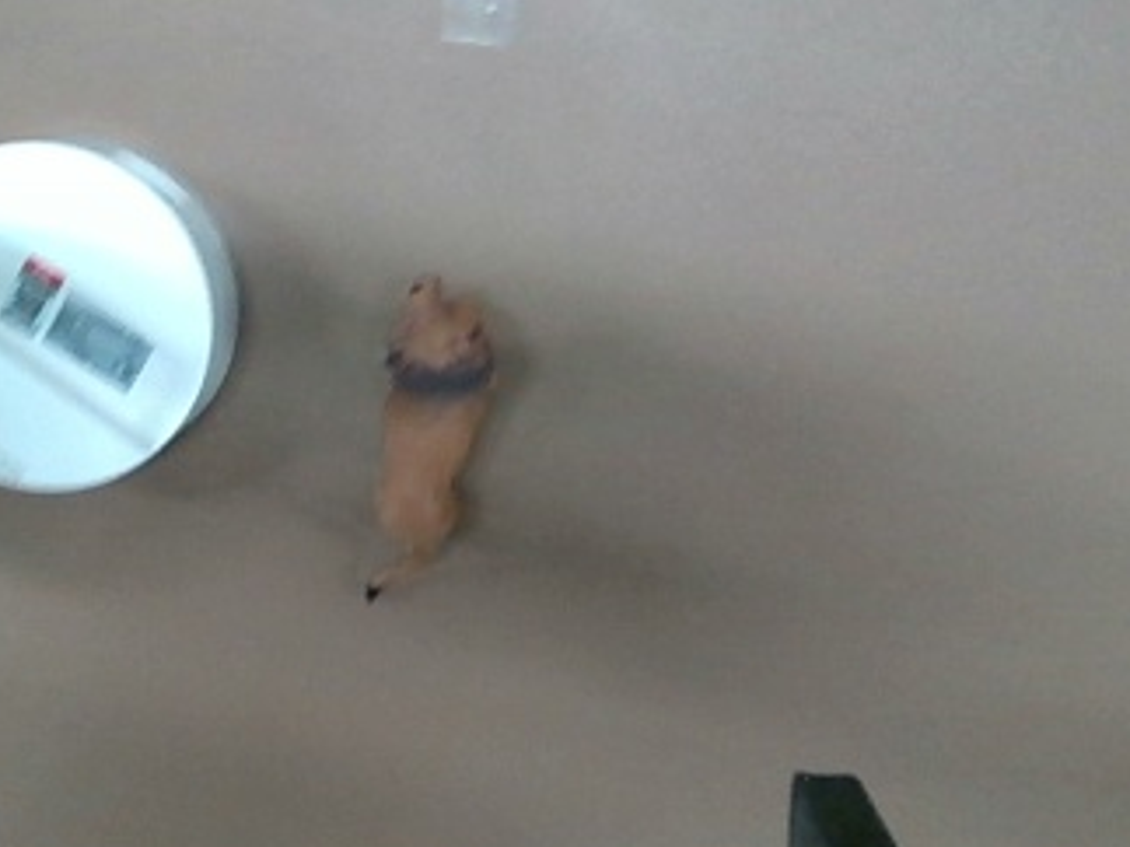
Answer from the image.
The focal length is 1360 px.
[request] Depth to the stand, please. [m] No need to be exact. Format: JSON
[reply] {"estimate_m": 0.46}
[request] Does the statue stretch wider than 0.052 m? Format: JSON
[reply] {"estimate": false}
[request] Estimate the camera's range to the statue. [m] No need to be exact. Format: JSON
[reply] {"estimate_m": 0.42}
